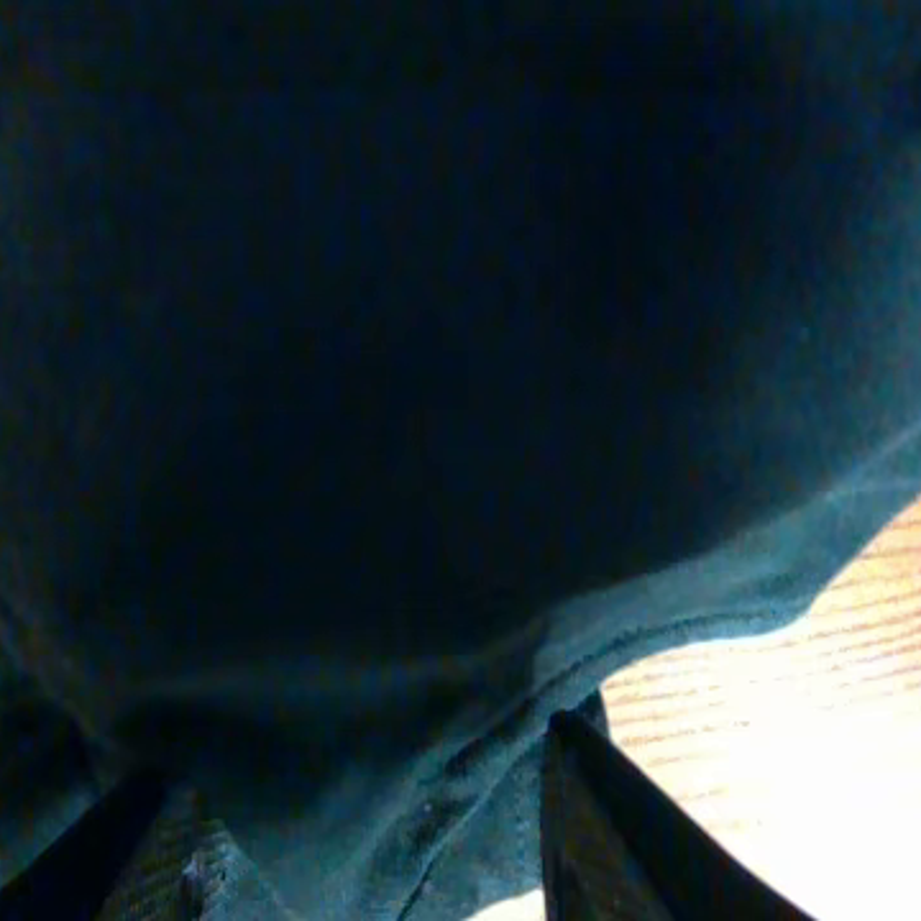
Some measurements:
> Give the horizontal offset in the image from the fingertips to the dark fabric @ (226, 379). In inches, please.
Left: 0.7 inches
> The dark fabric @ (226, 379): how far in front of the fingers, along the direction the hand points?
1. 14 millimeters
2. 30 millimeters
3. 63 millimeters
2.
